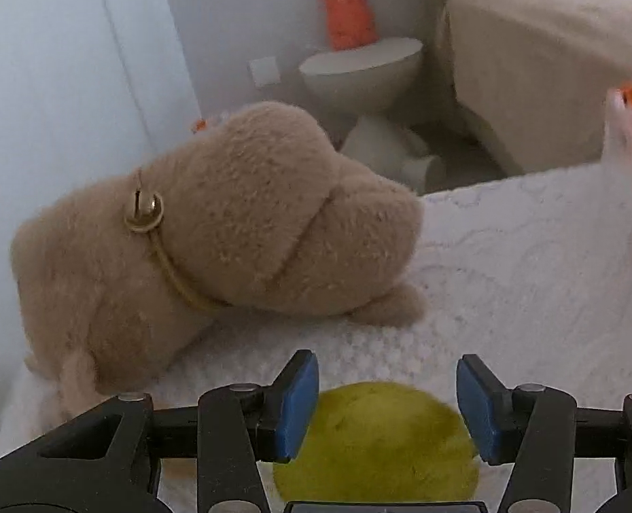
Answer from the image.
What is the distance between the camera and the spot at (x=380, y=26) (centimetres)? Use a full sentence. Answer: The z-distance from the camera to the spot at (x=380, y=26) is 138.7 centimetres.
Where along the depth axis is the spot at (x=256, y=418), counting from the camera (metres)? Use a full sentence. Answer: The depth of the spot at (x=256, y=418) is 0.101 metres.
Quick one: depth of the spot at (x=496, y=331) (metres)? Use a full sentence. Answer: Measured from the camera, the spot at (x=496, y=331) is 0.228 metres away.
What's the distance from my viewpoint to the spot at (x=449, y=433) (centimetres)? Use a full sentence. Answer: The distance from the camera to the spot at (x=449, y=433) is 14.9 centimetres.
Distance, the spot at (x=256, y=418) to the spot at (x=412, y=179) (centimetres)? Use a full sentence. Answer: The distance of the spot at (x=256, y=418) from the spot at (x=412, y=179) is about 130.1 centimetres.
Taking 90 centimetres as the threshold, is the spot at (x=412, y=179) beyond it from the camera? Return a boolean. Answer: True
